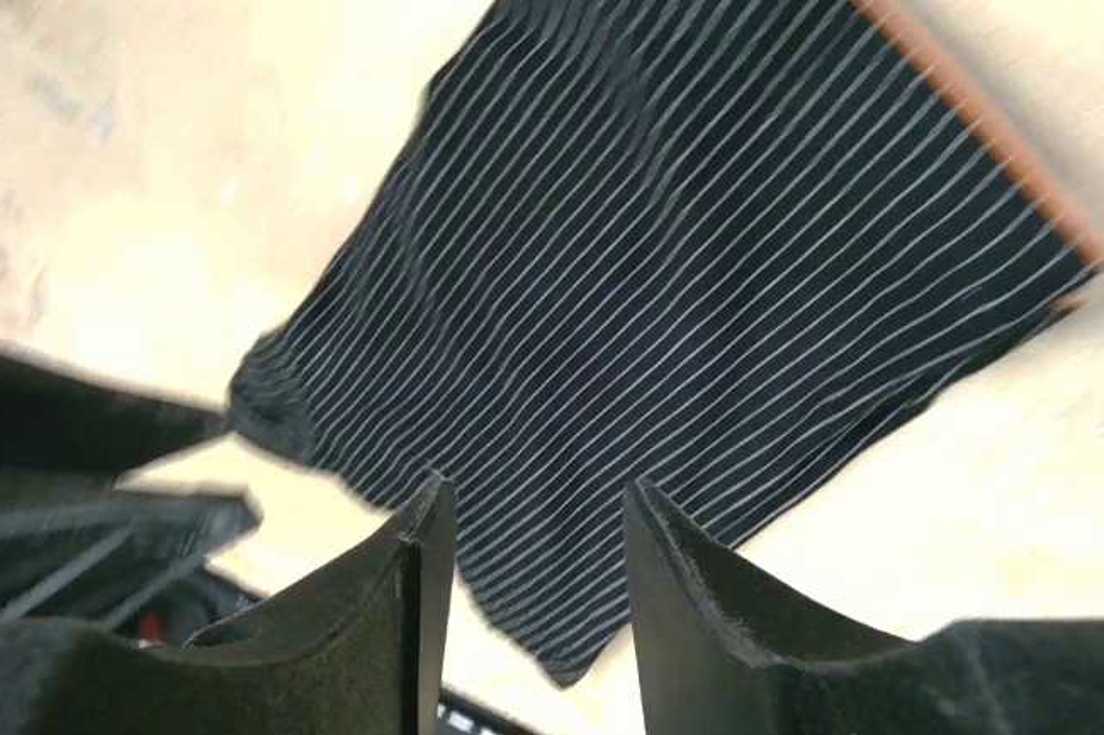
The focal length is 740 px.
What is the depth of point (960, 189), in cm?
16.6
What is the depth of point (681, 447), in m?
0.231
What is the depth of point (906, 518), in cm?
20.9
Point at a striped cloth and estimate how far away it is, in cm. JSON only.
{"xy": [700, 245], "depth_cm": 20.4}
